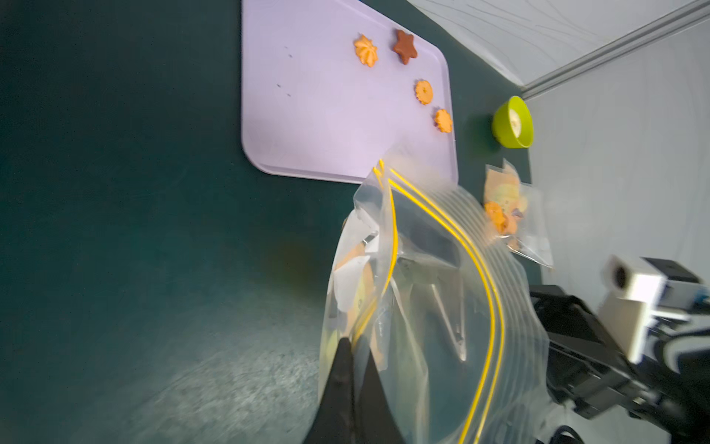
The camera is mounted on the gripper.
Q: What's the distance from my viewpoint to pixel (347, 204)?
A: 34.0 centimeters
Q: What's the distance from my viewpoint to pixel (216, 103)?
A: 26.6 centimeters
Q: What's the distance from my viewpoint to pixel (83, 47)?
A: 21.4 centimeters
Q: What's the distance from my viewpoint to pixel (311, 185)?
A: 31.4 centimeters
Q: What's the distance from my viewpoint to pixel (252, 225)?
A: 27.0 centimeters
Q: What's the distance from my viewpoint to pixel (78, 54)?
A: 21.2 centimeters
